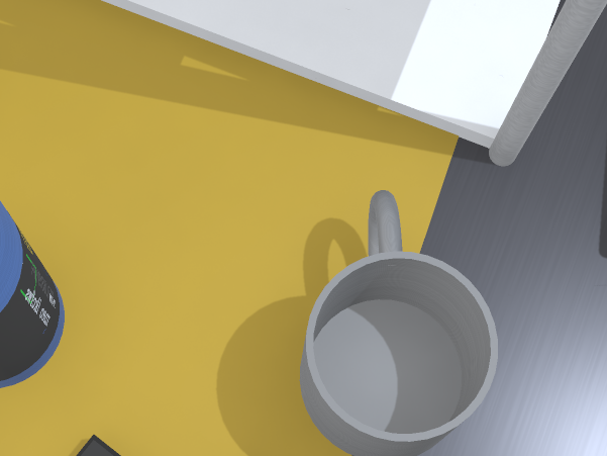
- How far into the scene is the mug located at x=395, y=348, counting from the camera, in m?
- 0.543m
- Tell me the distance from the viewpoint to the spot at x=385, y=22. [m]
- 0.585m
- I want to know how far the spot at x=32, y=66 is from the camera. [m]
- 0.583m
- What's the 3D distance the mug located at x=395, y=348 to the spot at x=491, y=14, in m?
- 0.177m
- From this vantage point, how far off is the spot at x=473, y=53, in m?
- 0.581m
- Judging from the image, how far is the spot at x=529, y=128 from the spot at x=32, y=66, in m?
- 0.245m
- Estimate how far from the lens the spot at x=491, y=14 is. [m]
- 0.588m
- what's the real distance the spot at x=473, y=53 to the spot at x=247, y=189
[m]
- 0.131m
